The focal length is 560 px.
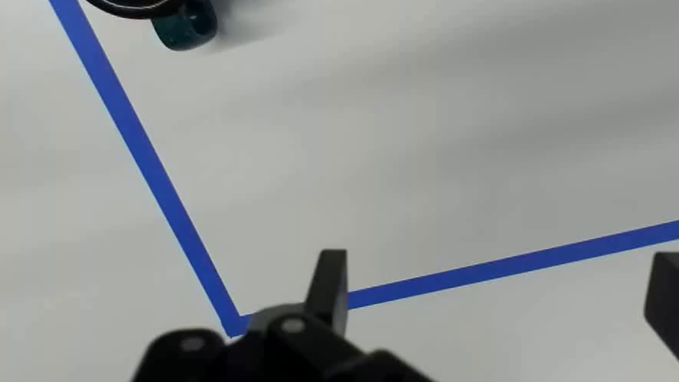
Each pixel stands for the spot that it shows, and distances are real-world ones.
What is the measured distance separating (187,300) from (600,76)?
484 millimetres

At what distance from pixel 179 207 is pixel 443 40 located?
309mm

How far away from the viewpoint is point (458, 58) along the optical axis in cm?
48.6

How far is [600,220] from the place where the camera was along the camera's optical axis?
1.782 feet

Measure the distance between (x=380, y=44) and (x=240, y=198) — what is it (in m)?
0.208

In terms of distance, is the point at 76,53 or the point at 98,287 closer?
the point at 76,53

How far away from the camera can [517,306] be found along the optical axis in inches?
23.65

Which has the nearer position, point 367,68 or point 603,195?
point 367,68

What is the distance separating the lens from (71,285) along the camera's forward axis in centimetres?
64.7

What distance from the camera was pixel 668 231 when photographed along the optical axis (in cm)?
54.0

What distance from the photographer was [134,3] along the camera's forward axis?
1.347 feet

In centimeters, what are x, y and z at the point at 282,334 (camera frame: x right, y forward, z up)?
(-1.1, 11.2, -2.9)

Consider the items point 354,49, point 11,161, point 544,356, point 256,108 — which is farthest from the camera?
point 544,356

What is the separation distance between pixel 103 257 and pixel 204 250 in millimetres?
110

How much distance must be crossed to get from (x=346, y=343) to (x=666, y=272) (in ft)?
0.302

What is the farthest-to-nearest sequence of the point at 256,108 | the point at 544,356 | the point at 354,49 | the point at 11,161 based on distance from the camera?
1. the point at 544,356
2. the point at 11,161
3. the point at 256,108
4. the point at 354,49

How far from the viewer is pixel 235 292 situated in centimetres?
63.0

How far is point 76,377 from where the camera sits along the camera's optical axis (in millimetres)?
713

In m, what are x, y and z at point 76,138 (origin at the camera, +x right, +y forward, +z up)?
(-0.249, 0.562, 0.050)

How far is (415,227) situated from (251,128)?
0.189 meters

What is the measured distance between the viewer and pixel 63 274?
640 millimetres

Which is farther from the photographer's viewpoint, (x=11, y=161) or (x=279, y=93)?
(x=11, y=161)

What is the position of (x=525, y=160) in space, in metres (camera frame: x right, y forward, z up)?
(0.178, 0.524, 0.029)
